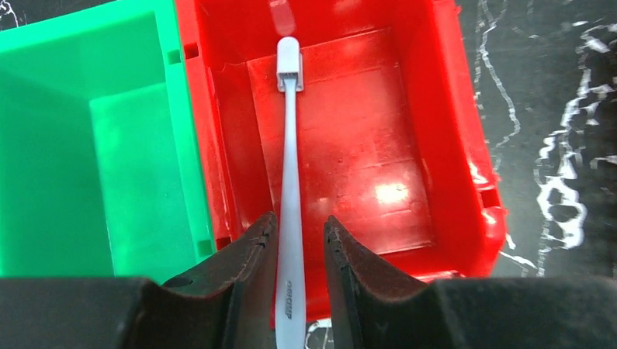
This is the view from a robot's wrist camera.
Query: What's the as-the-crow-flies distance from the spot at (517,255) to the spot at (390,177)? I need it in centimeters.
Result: about 9.0 centimeters
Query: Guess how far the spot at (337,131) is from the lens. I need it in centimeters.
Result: about 21.9 centimeters
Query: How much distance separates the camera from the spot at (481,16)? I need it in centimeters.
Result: about 21.7 centimeters
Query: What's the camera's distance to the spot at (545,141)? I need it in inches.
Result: about 8.2 inches
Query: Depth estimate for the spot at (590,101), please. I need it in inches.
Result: about 8.1 inches
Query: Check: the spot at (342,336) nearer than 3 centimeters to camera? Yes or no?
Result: no
